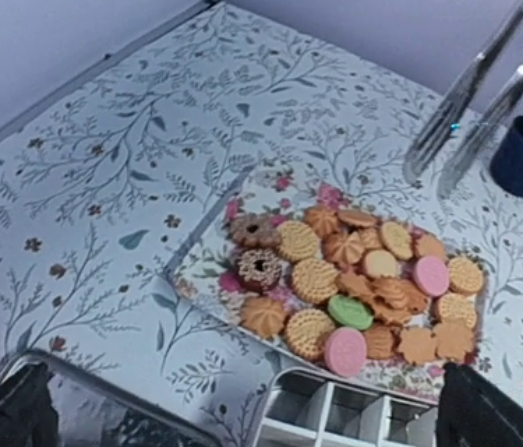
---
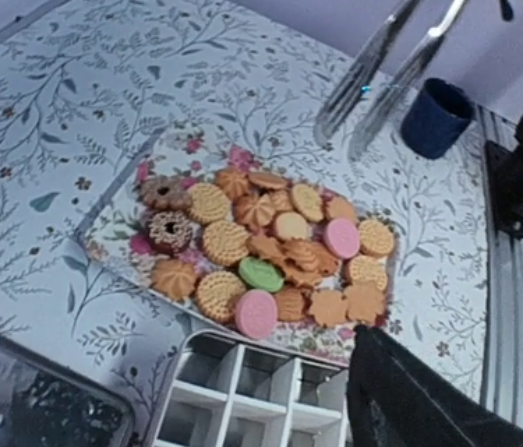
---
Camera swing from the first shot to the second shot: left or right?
right
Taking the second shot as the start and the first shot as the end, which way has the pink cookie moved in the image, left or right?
right
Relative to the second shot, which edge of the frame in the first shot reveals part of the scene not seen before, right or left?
left
